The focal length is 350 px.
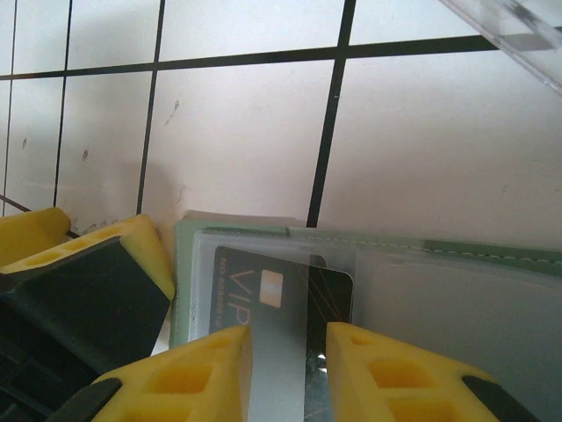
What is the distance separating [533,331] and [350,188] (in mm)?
57

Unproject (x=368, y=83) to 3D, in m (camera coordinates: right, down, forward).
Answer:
(0.026, -0.039, 0.102)

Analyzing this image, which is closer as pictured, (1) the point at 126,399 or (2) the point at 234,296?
(1) the point at 126,399

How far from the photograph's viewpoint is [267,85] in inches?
4.91

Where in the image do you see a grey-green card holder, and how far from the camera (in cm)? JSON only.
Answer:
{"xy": [457, 291], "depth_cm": 8.9}

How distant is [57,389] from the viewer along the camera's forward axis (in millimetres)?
111

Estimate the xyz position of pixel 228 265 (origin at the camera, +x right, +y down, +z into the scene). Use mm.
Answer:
(-20, 19, 131)

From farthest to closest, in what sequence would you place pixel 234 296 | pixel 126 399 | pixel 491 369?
pixel 234 296 → pixel 491 369 → pixel 126 399

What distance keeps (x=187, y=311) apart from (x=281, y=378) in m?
0.050

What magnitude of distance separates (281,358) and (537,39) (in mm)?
113

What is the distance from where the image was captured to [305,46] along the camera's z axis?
0.115 m

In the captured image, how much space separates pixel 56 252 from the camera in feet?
0.396

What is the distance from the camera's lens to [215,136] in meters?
0.141

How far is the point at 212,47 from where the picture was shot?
0.465ft

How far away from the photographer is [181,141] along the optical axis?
15.3 cm

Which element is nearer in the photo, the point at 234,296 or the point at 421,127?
the point at 421,127

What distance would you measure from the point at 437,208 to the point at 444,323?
0.030 metres

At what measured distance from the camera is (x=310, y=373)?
0.112 meters

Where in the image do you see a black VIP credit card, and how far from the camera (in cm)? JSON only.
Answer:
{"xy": [264, 285], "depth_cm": 12.2}
